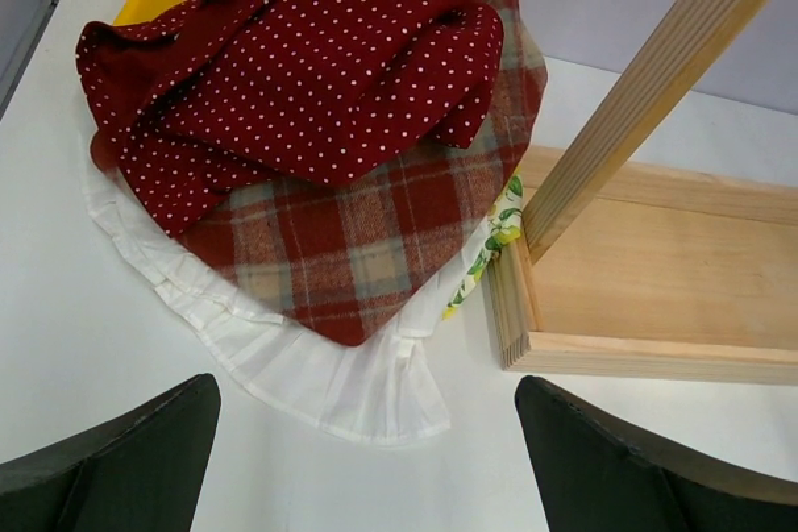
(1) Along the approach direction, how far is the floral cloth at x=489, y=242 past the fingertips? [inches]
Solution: 11.1 in
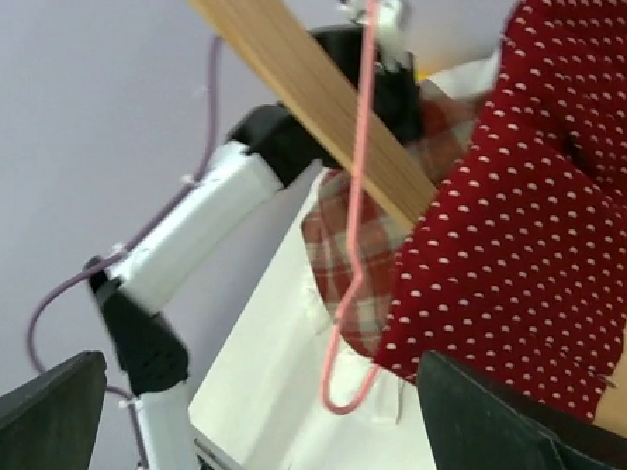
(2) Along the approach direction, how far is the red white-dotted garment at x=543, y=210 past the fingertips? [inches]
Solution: 6.5 in
